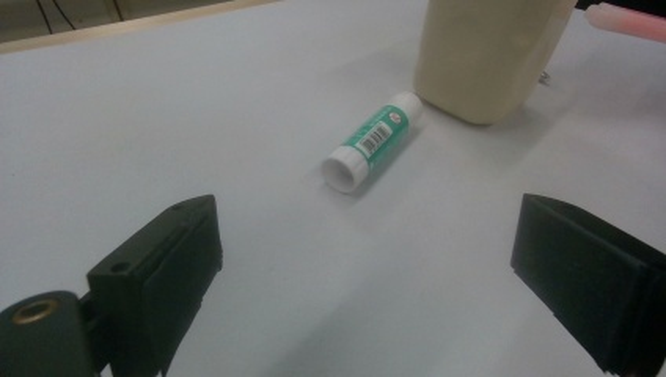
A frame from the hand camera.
| distance camera to the glue stick | 7.5 in |
| the glue stick width (real) | 0.9 in |
